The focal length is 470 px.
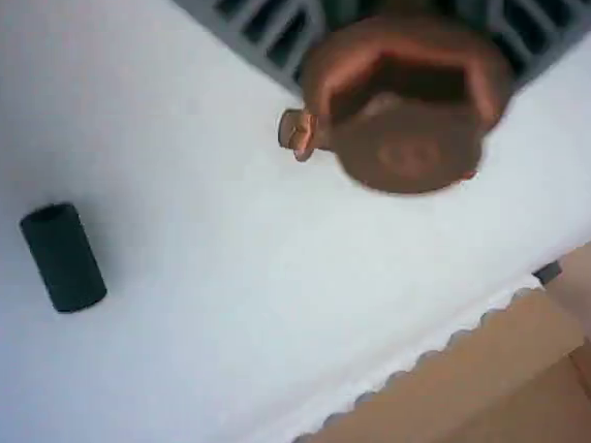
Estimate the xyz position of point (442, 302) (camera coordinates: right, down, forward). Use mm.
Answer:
(99, 54, 318)

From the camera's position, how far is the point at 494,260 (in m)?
0.321

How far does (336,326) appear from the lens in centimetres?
33.0

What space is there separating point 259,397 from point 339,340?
0.067 meters

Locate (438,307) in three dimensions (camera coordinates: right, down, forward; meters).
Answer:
(0.096, 0.057, 0.317)

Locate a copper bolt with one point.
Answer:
(404,109)

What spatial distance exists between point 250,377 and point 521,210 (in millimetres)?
223

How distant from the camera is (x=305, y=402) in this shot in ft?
1.031

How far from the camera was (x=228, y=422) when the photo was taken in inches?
12.67

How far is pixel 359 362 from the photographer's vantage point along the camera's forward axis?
1.036 feet

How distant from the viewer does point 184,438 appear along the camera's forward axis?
1.066 feet

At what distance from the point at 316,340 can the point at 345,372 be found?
2.9 cm

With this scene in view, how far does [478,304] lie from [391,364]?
0.070 meters

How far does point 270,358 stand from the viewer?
1.091 ft

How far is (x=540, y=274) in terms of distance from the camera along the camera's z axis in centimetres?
30.9
